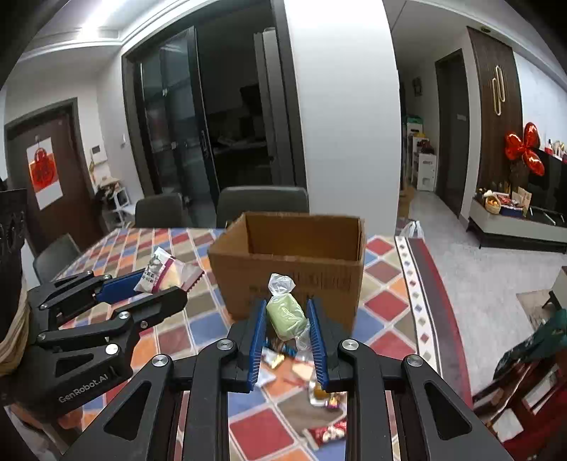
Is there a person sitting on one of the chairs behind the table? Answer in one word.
No
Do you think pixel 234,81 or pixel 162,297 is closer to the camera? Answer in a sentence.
That's pixel 162,297.
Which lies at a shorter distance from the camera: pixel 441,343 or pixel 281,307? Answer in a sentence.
Pixel 281,307 is closer to the camera.
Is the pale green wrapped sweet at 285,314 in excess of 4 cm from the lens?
yes
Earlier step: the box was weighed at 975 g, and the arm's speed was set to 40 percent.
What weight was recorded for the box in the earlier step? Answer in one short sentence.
The box was recorded at 975 g.
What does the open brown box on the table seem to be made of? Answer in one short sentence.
It seems to be made of cardboard.
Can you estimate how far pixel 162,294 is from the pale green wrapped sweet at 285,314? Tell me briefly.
~7.6 cm
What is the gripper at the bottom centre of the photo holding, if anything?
A pale green wrapped item
